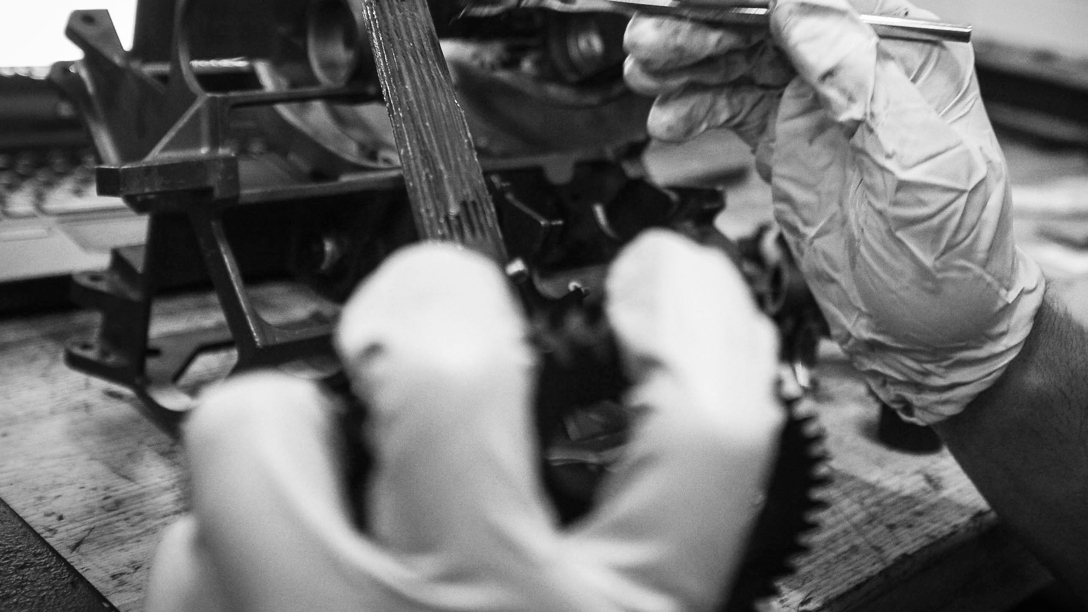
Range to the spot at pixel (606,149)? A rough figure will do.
0.54 m
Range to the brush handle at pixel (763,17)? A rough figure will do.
0.45 m
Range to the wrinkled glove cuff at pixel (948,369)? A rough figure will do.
0.44 m
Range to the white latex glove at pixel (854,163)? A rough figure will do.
0.44 m
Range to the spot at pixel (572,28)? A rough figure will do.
0.55 m
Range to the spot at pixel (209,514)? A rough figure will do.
0.31 m
